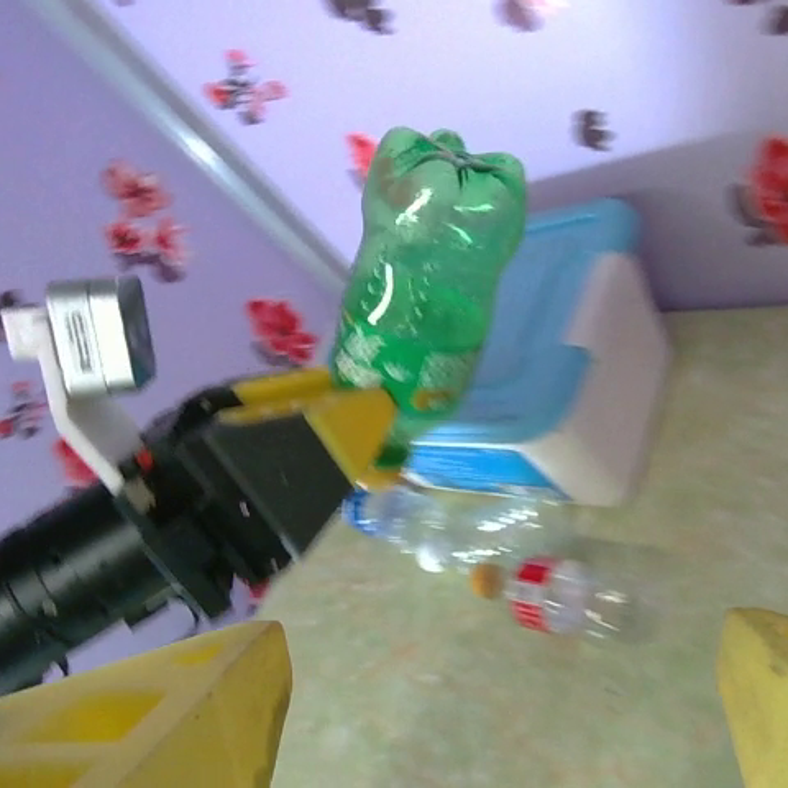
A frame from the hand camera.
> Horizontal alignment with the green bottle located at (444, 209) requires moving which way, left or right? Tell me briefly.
Left, judging by the image.
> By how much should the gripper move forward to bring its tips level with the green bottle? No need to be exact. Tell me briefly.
Roughly 160 mm ahead of the tips.
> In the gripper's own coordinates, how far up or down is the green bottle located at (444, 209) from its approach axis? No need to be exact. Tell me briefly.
You'd move 38 mm up.
